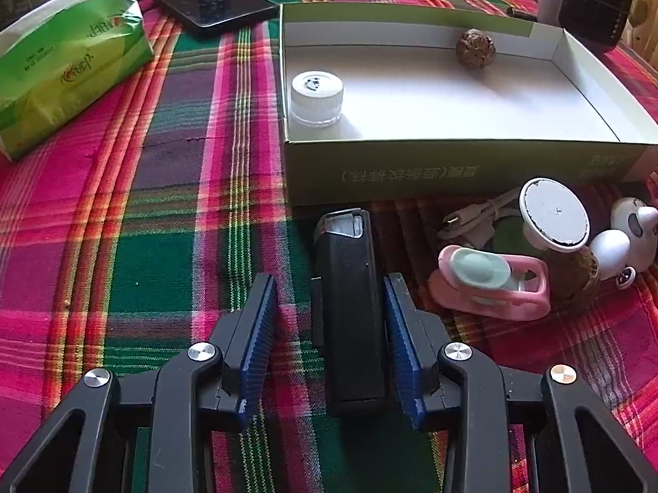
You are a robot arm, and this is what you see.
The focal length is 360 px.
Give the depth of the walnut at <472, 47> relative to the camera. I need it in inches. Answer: Close to 8.6 in.
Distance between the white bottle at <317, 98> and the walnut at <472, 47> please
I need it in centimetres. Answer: Just about 12.9 cm.
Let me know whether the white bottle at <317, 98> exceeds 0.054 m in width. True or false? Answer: false
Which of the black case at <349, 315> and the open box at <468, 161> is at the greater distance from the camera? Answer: Farther: the open box
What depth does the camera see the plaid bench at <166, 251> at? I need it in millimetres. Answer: Roughly 136 mm from the viewpoint.
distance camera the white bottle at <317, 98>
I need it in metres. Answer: That's 0.168 m.
